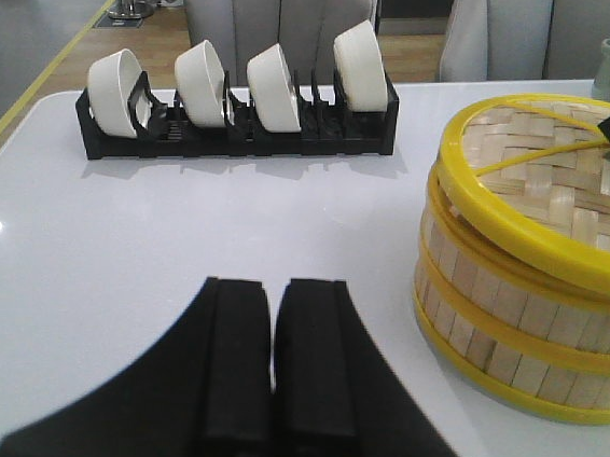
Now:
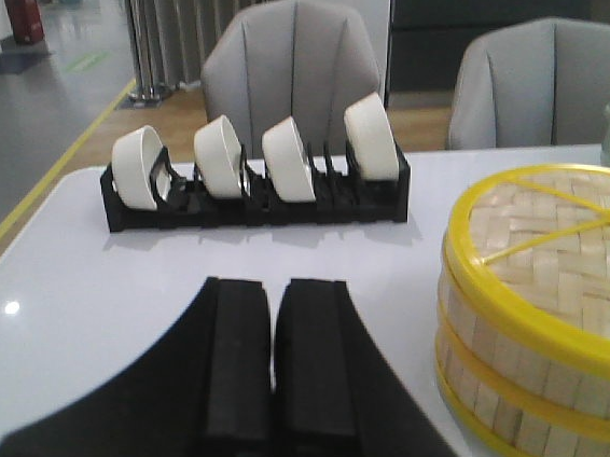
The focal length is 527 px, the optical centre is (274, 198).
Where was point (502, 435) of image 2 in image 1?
[475, 362]
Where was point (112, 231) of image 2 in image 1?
[90, 158]
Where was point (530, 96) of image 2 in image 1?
[525, 26]
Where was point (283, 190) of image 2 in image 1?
[268, 120]
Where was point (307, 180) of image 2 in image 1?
[293, 110]
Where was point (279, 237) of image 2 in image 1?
[263, 168]
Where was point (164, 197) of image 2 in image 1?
[144, 125]
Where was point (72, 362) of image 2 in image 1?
[54, 288]
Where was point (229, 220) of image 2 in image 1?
[212, 149]
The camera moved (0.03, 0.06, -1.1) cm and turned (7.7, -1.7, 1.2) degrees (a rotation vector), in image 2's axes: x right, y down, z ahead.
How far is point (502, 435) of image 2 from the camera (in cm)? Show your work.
In image 1: (475, 362)
Lens distortion: small
Corrected for the turn = (475, 362) rotated by (-7.7, 1.7, -1.2) degrees = (509, 441)
Shift in x = 509 - 502 = 7 px, too small to triangulate
Depth ~ 39.4 cm
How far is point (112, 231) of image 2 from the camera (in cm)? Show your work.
In image 1: (90, 158)
Lens distortion: small
Corrected for the turn = (90, 158) rotated by (-7.7, 1.7, -1.2) degrees = (107, 233)
Shift in x = 107 - 112 = -5 px, too small to triangulate
Depth ~ 71.3 cm
